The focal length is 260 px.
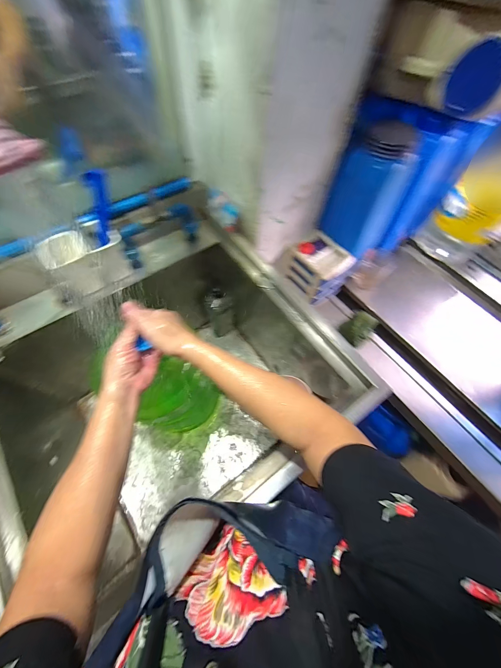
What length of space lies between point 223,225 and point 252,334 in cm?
42.6

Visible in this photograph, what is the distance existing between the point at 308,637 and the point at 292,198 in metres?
0.73

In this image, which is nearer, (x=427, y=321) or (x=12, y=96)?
(x=12, y=96)

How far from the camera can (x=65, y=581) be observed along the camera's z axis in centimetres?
26.6

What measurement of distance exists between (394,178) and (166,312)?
26.29 inches

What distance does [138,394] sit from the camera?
1.262 ft

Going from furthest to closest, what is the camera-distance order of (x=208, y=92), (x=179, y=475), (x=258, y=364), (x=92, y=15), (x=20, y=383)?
(x=92, y=15)
(x=258, y=364)
(x=179, y=475)
(x=20, y=383)
(x=208, y=92)

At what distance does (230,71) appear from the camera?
0.44 metres

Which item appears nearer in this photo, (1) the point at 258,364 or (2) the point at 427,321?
(1) the point at 258,364

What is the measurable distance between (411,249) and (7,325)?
131.2 cm

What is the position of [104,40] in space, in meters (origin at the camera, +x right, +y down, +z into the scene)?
(-0.899, -1.810, 1.593)

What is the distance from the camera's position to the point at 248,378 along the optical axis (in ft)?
1.18

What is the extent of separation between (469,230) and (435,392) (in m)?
0.59

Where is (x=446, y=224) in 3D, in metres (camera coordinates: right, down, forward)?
(0.716, -0.401, 0.944)

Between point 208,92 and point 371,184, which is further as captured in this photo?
point 371,184

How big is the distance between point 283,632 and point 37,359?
0.79m

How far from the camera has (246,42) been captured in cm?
40.2

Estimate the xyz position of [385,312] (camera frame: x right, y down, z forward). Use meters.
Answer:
(0.620, -0.098, 1.189)

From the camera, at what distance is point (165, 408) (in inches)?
21.44

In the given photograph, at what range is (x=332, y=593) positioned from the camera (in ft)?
0.60

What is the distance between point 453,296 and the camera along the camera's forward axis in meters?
0.99

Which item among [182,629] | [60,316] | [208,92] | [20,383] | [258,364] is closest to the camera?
[182,629]

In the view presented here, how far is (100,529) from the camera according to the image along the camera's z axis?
302mm
